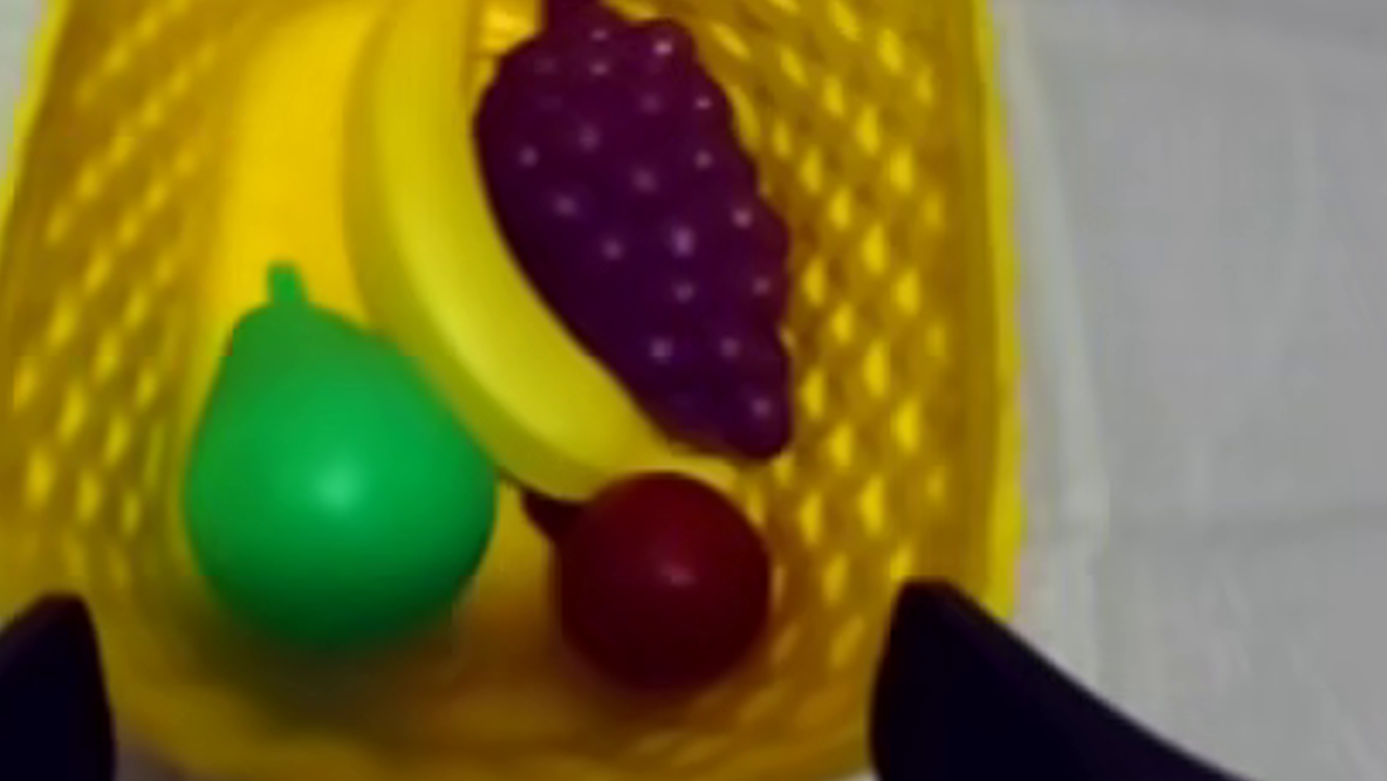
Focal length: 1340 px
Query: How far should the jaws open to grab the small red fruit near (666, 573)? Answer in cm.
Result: Best guess: 4.3 cm.
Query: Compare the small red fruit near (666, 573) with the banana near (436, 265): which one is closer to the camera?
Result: The small red fruit, by the look of it.
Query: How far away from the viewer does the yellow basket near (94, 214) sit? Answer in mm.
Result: I'd estimate 244 mm.
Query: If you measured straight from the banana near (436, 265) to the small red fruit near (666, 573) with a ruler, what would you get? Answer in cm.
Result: Approximately 8.8 cm.
